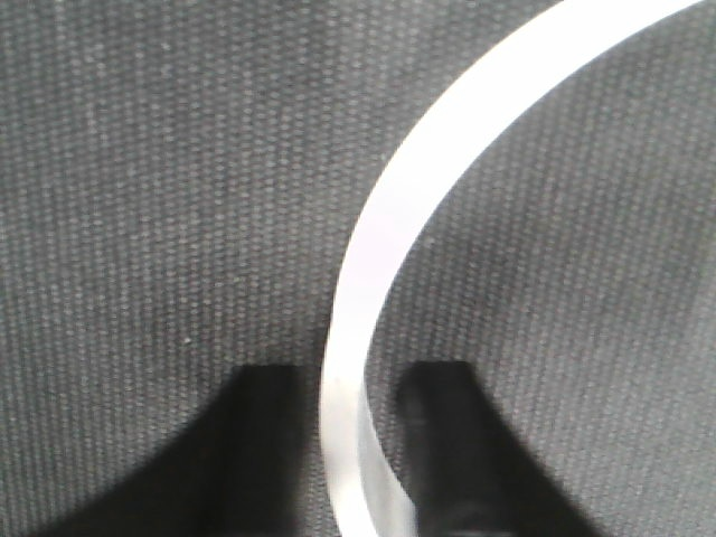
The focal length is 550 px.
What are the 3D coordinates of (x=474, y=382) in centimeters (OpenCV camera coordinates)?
(2.3, 2.5, 9.9)

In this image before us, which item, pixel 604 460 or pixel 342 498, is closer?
pixel 342 498

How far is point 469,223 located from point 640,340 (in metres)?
0.05

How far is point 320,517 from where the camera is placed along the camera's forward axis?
120mm

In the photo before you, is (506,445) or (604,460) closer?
(506,445)

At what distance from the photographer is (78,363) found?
0.13 m

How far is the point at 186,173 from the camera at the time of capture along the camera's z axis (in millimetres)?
115

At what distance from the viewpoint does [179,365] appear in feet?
0.42

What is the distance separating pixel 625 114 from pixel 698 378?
0.190 feet

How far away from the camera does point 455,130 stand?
0.09 metres

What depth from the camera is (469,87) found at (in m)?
0.09

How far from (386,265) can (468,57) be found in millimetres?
42

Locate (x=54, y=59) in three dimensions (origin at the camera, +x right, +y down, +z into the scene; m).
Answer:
(-0.058, -0.036, 0.110)

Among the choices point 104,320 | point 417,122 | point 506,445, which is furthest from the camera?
point 104,320

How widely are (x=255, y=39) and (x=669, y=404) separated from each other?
0.391ft

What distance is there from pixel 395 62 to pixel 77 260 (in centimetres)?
8.0

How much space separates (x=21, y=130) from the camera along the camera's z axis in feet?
0.37

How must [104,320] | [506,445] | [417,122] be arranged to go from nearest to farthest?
[506,445] → [417,122] → [104,320]

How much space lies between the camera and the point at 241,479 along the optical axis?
0.260ft

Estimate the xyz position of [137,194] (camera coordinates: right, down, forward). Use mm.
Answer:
(-44, -10, 117)

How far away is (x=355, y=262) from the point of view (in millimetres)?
97

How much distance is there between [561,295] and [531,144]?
3.4cm
